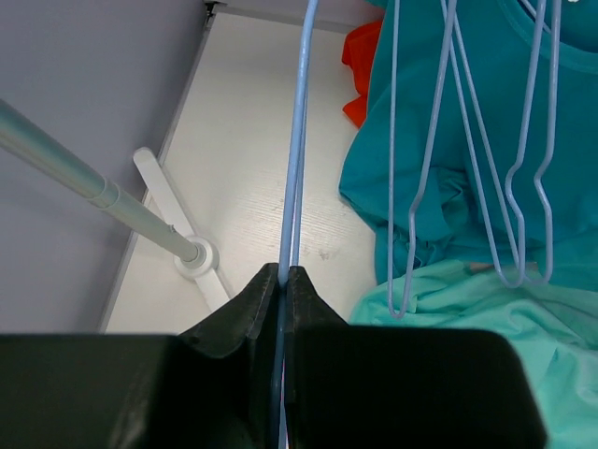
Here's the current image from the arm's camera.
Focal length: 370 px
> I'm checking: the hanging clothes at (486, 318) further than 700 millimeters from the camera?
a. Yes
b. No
b
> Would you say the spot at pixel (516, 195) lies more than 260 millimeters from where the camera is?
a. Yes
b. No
a
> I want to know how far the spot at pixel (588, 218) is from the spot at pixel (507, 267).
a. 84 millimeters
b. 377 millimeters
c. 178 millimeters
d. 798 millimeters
c
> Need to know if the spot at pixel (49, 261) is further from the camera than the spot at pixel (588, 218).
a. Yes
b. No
a
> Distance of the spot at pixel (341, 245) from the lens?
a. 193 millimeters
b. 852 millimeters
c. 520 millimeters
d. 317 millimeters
c
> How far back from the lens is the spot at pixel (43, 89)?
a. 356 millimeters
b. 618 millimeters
a
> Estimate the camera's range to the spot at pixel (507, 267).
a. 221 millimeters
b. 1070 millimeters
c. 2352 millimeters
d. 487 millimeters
d
